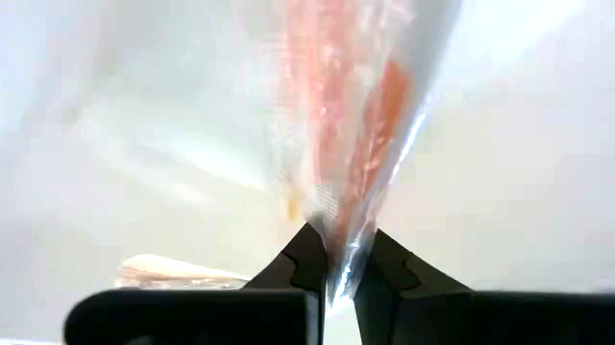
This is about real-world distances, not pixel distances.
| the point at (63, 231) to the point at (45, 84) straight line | 118 millimeters |
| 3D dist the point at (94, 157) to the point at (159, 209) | 46 millimeters |
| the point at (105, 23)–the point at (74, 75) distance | 28 millimeters |
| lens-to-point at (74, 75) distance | 116 millimeters |
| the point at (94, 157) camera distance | 148 millimeters |
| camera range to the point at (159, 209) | 180 millimeters |
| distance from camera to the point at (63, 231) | 195 millimeters |
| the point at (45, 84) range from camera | 118 millimeters |
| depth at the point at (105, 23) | 103 millimeters |
